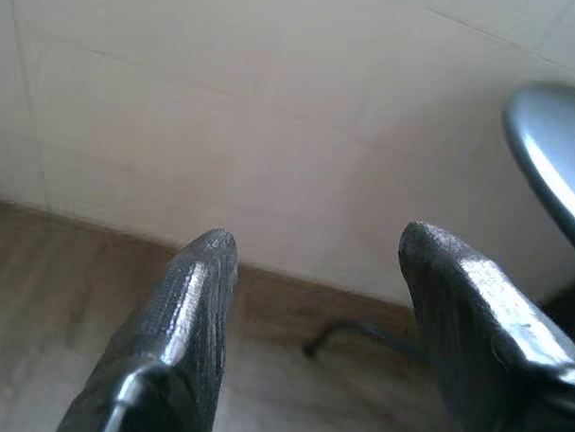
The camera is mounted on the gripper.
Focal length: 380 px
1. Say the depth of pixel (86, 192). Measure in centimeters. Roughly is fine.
The camera is 85 cm from pixel (86, 192).
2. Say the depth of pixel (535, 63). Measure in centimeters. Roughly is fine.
The camera is 57 cm from pixel (535, 63).
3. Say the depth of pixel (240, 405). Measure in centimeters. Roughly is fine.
The camera is 78 cm from pixel (240, 405).
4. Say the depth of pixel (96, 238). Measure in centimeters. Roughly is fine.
The camera is 90 cm from pixel (96, 238).
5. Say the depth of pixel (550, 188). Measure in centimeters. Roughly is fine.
The camera is 33 cm from pixel (550, 188).
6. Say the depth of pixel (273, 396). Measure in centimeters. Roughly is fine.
The camera is 81 cm from pixel (273, 396).
